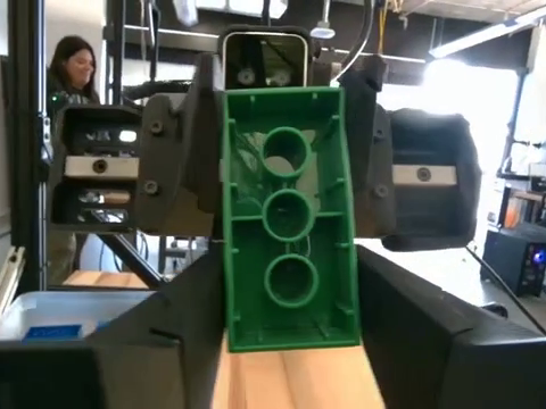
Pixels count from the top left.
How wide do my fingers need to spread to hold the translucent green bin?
0.033 m

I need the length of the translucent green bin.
0.065 m

